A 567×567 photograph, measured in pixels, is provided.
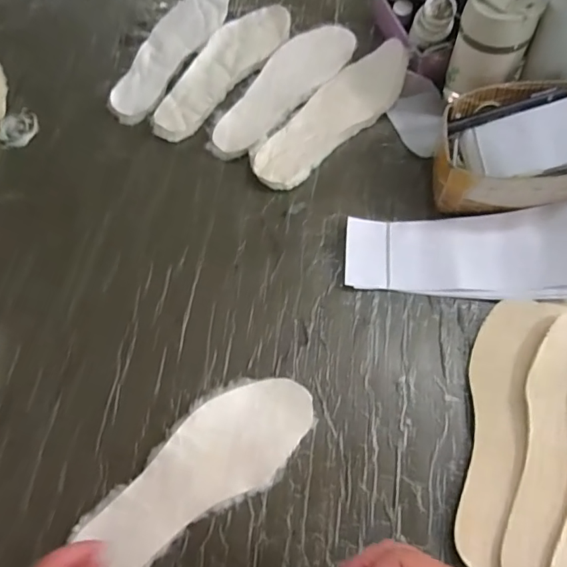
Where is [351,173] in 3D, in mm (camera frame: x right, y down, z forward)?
(90, -146, 638)

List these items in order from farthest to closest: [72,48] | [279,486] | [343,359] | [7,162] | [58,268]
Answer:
[72,48]
[7,162]
[58,268]
[343,359]
[279,486]

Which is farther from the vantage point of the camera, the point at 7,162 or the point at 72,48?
the point at 72,48

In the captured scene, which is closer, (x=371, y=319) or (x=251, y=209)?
(x=371, y=319)

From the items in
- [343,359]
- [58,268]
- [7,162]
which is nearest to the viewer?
[343,359]

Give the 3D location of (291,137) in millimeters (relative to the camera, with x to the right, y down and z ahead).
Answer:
(11, -197, 650)

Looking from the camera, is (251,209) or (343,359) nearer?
(343,359)

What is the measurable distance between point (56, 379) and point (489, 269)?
0.516 metres

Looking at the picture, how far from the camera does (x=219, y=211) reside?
2.076 ft

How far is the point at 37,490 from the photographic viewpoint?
19.66 inches

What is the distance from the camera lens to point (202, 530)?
47.2 cm

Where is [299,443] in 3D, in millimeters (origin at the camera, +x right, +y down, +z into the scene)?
(16, 162, 488)

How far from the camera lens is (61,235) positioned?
2.099 ft

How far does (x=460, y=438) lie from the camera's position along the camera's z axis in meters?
0.492

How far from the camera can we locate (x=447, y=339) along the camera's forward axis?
1.773ft

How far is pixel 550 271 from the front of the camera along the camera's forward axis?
0.536 m

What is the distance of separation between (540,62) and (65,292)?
2.124ft

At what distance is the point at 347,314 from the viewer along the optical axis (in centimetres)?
56.1

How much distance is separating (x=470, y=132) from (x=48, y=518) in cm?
62.6

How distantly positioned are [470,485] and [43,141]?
0.701m

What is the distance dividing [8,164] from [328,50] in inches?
19.13

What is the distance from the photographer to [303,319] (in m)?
0.564

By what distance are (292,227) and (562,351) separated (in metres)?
0.330
